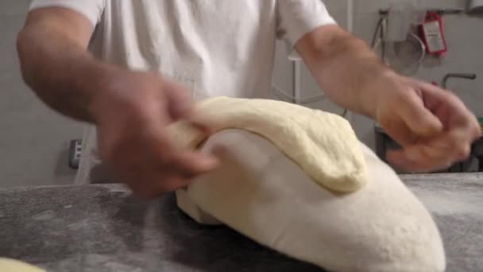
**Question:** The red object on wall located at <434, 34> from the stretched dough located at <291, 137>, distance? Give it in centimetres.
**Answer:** ~168 cm

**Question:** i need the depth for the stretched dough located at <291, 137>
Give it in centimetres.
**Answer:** ~81 cm

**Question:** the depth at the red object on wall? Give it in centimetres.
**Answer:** ~233 cm

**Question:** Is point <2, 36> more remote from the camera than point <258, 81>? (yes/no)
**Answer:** yes

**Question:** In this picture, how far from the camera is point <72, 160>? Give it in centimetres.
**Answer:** ~220 cm

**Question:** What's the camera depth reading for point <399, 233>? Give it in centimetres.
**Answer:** ~74 cm

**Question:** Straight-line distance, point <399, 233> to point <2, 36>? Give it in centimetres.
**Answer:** ~176 cm

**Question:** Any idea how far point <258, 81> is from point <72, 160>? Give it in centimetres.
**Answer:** ~101 cm

